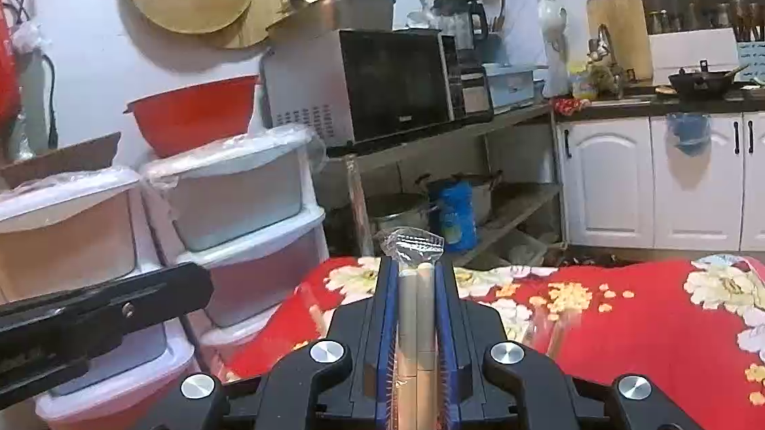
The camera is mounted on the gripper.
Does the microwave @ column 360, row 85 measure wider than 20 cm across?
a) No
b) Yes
b) Yes

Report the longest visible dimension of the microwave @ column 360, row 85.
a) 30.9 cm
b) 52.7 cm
b) 52.7 cm

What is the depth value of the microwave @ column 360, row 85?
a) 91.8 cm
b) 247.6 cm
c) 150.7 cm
a) 91.8 cm

